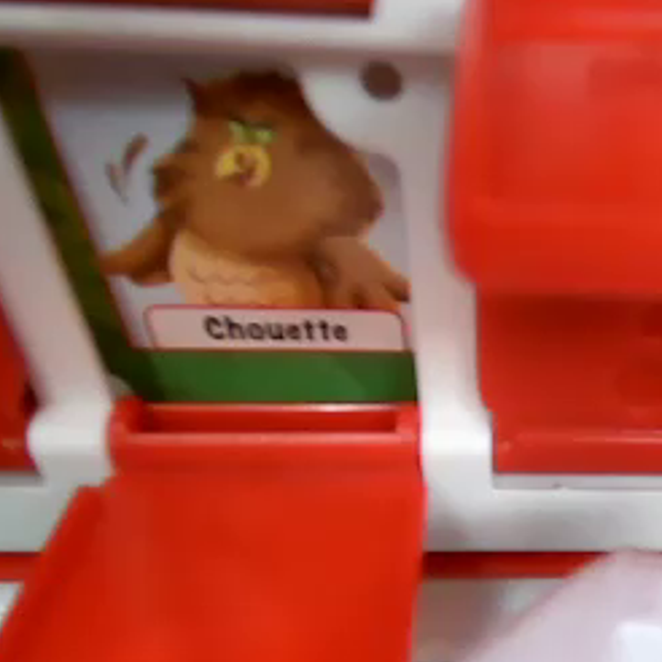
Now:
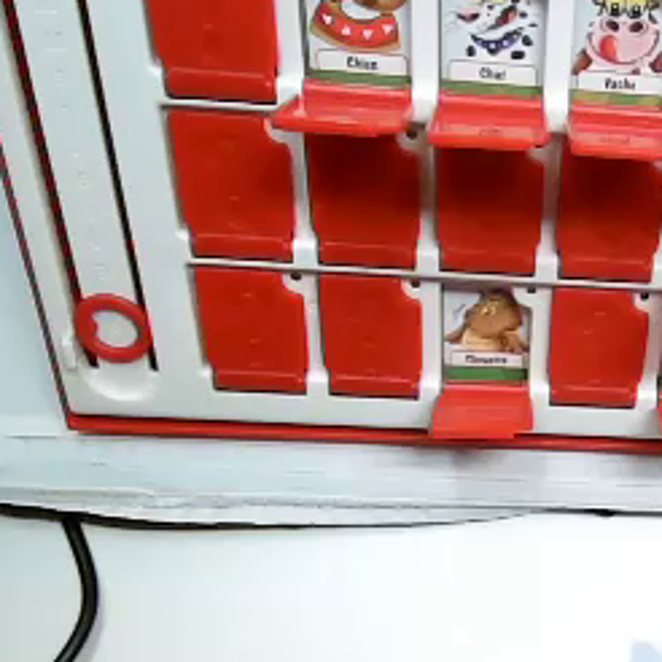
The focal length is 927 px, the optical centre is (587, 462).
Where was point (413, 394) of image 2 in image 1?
[20, 468]
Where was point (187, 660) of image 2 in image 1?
out of view
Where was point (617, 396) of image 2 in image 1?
out of view
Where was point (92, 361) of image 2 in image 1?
out of view
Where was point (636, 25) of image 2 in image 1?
out of view
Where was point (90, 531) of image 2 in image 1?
out of view
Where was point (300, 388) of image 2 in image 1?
out of view
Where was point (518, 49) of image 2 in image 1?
out of view
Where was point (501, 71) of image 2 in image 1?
out of view
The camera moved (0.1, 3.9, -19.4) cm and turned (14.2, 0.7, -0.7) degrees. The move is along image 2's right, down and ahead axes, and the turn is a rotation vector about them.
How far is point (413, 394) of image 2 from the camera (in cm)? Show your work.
Same point in image 1: (20, 468)
Lens distortion: small
Without the rotation = (20, 468) rotated by (-14.2, -0.7, 0.7) degrees = (-16, 696)
Disparity in x = -16 − 413 = -429 px
Pixels from centre = -16 − 587 = -603 px
Depth = (focal length × move right − pixels from centre × move ahead) ÷ disparity = (927 × 0.1 − (-603) × (-19.4)) ÷ (-429) = (92.7 − 11698.2) ÷ (-429) = -11605.5 ÷ (-429) = 27.1 cm
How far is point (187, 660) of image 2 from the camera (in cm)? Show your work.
Same point in image 1: out of view, so can't triangulate
Estimated depth ≈ 28.1 cm
